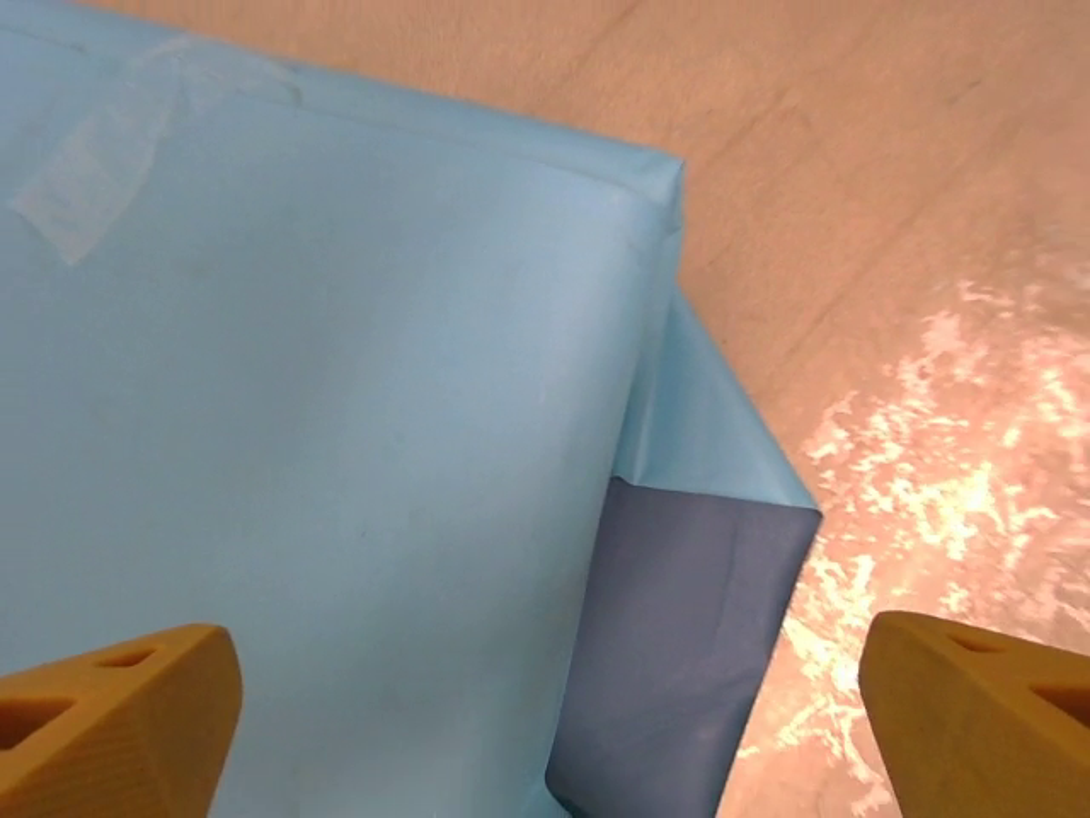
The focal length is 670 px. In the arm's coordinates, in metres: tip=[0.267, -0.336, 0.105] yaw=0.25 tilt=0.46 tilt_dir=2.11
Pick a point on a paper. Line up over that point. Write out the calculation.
Paper: at (341, 426)
Where the gripper would land: (554, 617)
Gap right in the image ~ -0.036 m
Gap up in the image ~ 0.030 m
Image right, in the arm's axes = (cos(yaw), sin(yaw)) = (cos(0.25), sin(0.25)) = (0.969, 0.247)
Image up, in the arm's axes = (-sin(yaw), cos(yaw)) = (-0.247, 0.969)
Move = gap right * image right + gap up * image up = -0.036 * (0.969, 0.247) + 0.030 * (-0.247, 0.969) = (-0.042, 0.020) m
Target = tip + move = (0.267, -0.336) + (-0.042, 0.020) = (0.225, -0.316) m
Distance to move = sqrt((-0.042)**2 + 0.020**2) = 0.047 m
Lined up already (within 0.02 m)? 0.047 >= 0.02, so no
